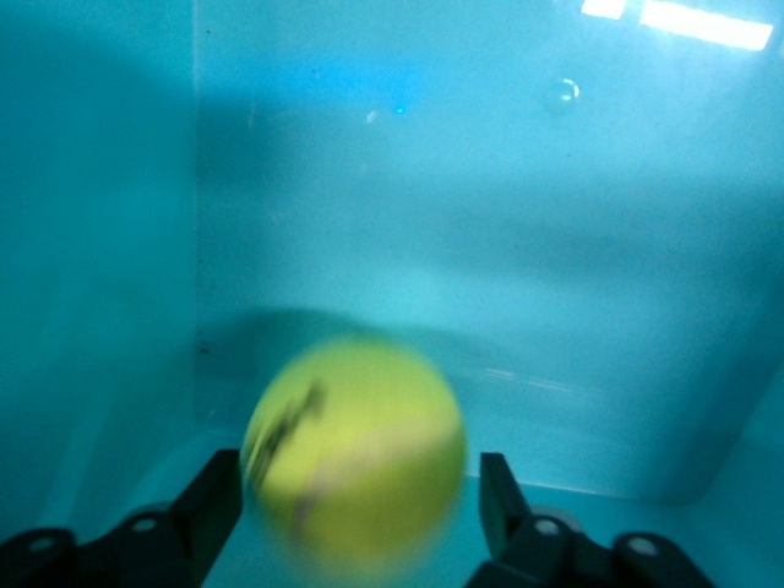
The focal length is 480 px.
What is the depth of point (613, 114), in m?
0.147
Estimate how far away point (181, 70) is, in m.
0.138
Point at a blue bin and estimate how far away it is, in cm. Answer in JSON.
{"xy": [532, 190], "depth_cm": 15.7}
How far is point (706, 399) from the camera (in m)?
0.185
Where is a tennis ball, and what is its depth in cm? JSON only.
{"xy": [355, 447], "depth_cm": 13.6}
